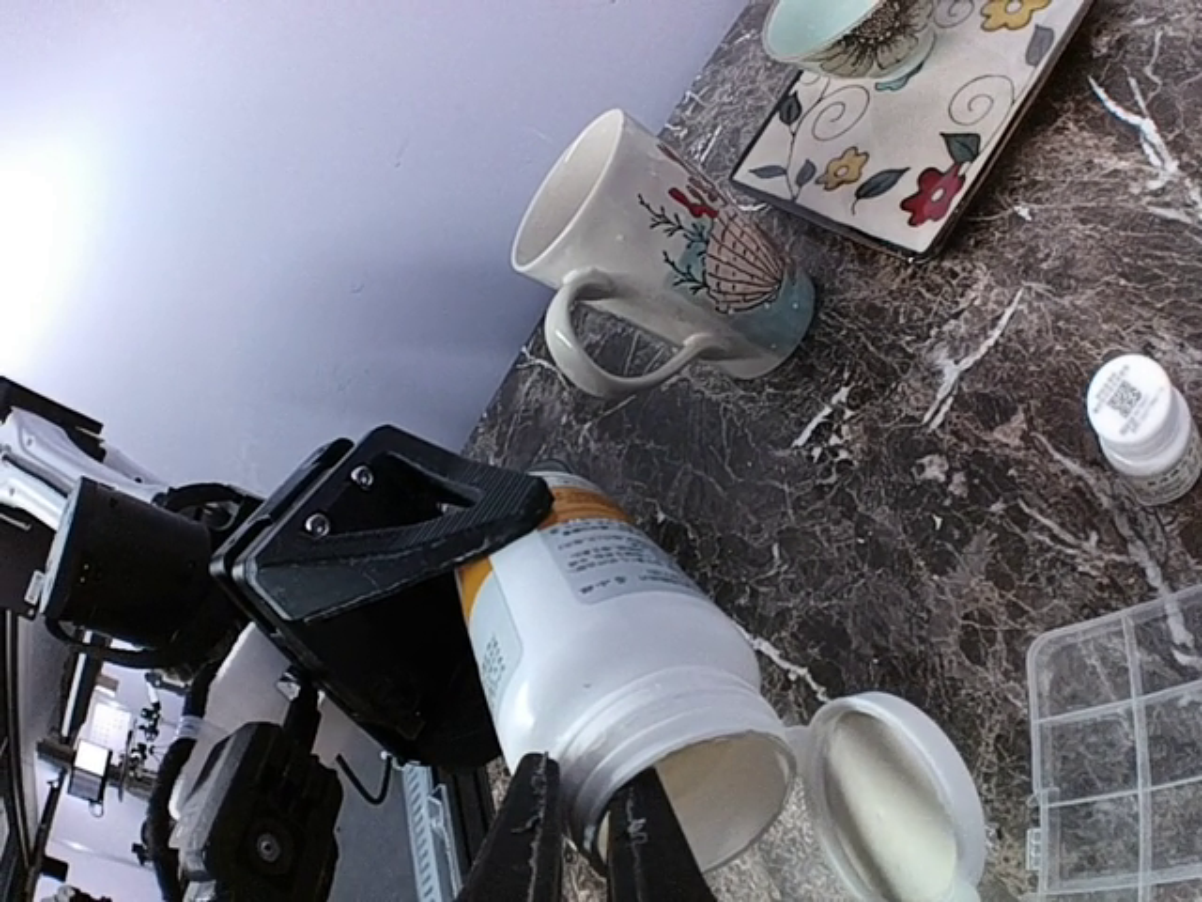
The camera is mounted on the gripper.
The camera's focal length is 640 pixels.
If you scanned the image starting at its left edge, which would you reach last, the cream mug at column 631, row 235 or the white cap at column 1133, row 412? Answer: the white cap
If this were one lens of a stereo pair, which would show the larger disparity between left and right images: the cream mug or the white cap at column 1133, row 412? Answer: the white cap
Were both items moved onto the same ray from the camera without changing their distances, which would be the occluded one, the white cap at column 1133, row 412 or the cream mug? Answer: the cream mug
From the camera's angle, does the cream mug head right if it's pushed away from the white cap at column 1133, row 412? Answer: no
If you covered the half of the photo that doesn't show the part of the flowered square plate at column 883, row 160, which half would stay visible, right or left? Answer: right
